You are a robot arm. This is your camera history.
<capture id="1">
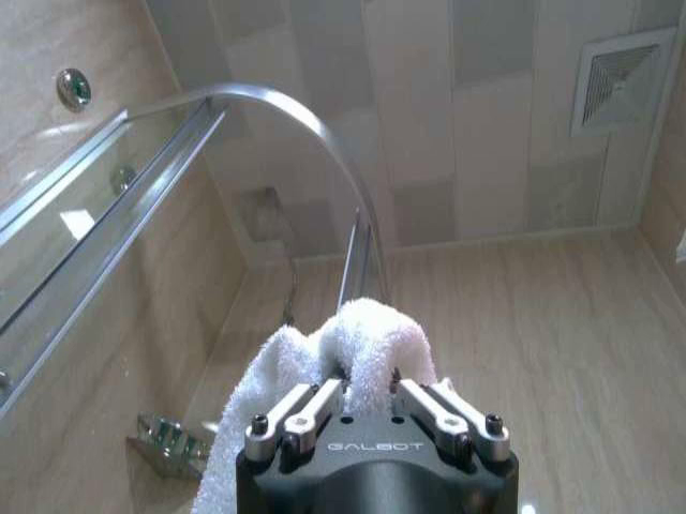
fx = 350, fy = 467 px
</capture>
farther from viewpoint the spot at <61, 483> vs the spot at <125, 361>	the spot at <125, 361>
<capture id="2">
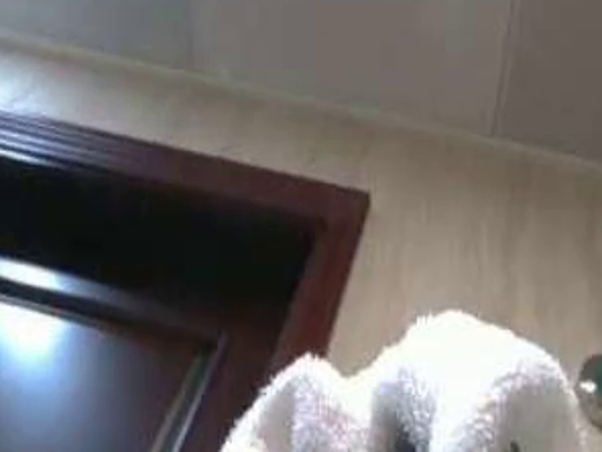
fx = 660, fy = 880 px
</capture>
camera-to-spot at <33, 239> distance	127 cm
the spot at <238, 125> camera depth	134 cm
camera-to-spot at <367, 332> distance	97 cm
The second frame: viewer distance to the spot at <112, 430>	100 cm
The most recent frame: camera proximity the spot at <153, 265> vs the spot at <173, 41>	the spot at <153, 265>
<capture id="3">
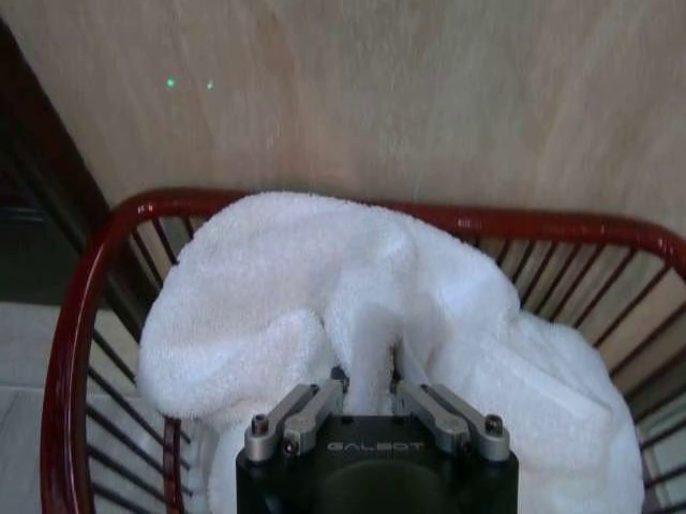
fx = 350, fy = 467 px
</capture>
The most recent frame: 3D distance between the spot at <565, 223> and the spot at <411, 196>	11 cm
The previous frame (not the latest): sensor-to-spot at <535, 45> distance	117 cm
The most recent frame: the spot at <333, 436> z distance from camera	13 cm
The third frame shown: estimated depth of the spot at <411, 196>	25 cm
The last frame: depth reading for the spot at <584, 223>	25 cm
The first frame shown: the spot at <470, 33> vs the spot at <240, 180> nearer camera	the spot at <470, 33>
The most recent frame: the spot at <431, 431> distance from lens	14 cm
